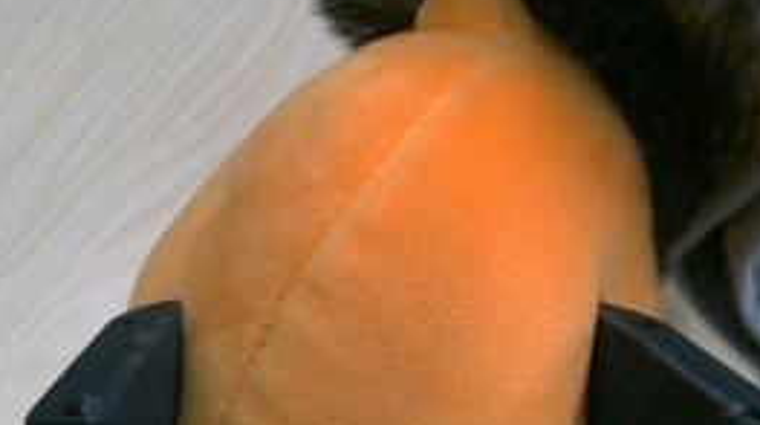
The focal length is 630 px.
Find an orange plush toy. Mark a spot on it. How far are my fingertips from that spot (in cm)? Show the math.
Where the fingertips would meet: at (377, 342), depth ≈ 11.4 cm
Orange plush toy: at (397, 250), depth ≈ 8.2 cm
Ahead = object depth - fingertip depth = 8.2 - 11.4 = -3.2 cm
Right of the fingertips ≈ 0.0 cm
Down from the fingertips ≈ -1.4 cm
Total distance = √(ahead² + right² + down²) = √((-3.2)² + 0.0² + (-1.4)²) = 3.5 cm
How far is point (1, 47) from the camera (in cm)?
30.0
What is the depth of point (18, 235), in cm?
23.2
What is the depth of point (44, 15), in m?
0.318
